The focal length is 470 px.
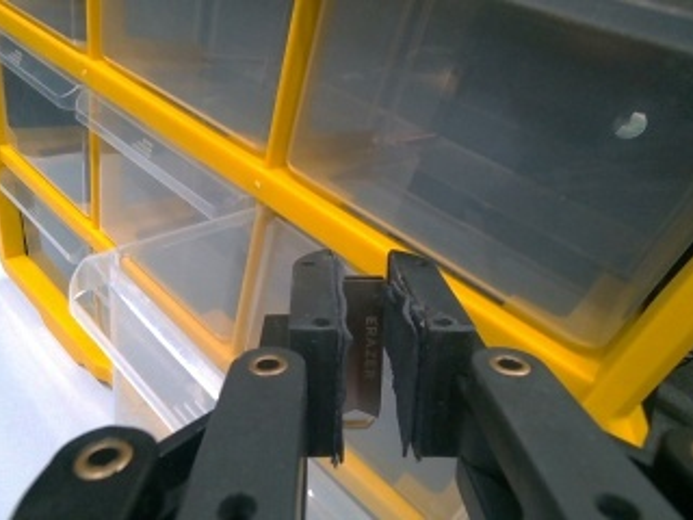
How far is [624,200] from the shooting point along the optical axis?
0.356ft

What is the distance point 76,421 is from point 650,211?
32.4 cm

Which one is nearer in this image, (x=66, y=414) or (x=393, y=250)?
(x=393, y=250)

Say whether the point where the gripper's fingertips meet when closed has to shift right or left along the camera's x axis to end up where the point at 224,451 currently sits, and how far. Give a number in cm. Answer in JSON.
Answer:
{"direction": "left", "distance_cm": 1.7}

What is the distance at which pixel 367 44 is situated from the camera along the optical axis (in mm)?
134

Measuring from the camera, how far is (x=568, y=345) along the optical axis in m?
0.12

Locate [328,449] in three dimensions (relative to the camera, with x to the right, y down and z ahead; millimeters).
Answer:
(-3, 32, 79)

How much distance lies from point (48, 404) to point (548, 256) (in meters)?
0.32

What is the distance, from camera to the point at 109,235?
0.841 feet

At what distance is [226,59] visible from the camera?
0.554 feet

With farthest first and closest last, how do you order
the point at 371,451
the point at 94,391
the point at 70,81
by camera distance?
the point at 94,391 → the point at 70,81 → the point at 371,451

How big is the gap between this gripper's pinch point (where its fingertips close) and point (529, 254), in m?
0.05

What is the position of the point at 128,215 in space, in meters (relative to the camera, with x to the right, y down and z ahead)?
(-0.114, -0.023, 0.241)

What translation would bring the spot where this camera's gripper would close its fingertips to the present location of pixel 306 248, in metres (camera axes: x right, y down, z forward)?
(-0.017, -0.011, 0.055)

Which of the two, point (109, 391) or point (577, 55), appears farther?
point (109, 391)

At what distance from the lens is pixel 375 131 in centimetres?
14.1

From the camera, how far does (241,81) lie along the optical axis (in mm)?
167

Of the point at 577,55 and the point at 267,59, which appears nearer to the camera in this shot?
the point at 577,55

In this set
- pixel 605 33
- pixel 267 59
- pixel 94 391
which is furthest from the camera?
pixel 94 391

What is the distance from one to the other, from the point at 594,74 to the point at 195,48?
0.455 ft

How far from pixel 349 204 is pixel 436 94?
0.04 meters

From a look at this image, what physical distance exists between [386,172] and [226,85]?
0.07 meters

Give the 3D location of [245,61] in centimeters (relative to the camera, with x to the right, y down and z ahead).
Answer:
(-3.6, -7.0, 16.4)

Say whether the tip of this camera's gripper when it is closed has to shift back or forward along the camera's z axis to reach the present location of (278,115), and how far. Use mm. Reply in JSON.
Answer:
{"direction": "forward", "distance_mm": 44}

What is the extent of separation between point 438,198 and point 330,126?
0.140 ft

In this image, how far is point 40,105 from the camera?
0.26 m

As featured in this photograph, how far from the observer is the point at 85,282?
4.87 inches
